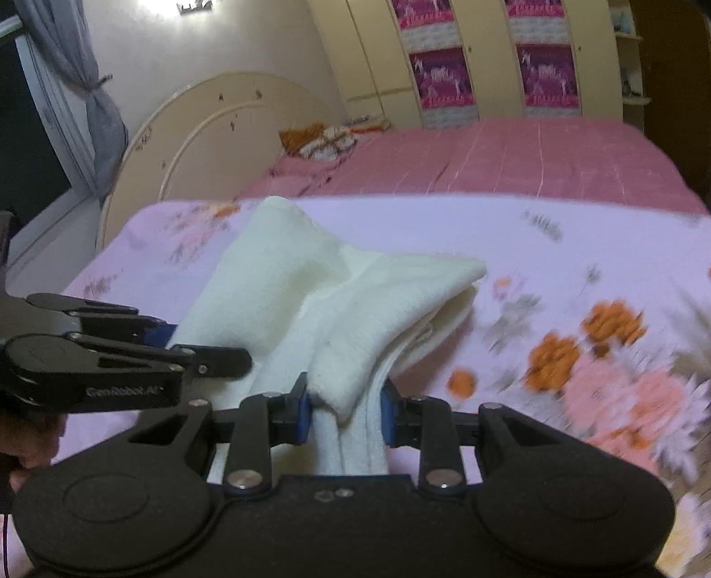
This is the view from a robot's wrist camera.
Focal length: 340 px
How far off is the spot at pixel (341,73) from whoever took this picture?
That's 81.6 inches.
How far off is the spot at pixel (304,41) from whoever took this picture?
That's 69.2 inches.
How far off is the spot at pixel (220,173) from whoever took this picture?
That's 53.5 inches.
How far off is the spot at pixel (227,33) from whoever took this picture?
That's 49.6 inches.
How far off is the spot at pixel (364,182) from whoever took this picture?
That's 51.3 inches.
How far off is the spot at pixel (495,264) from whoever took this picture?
That's 12.0 inches.
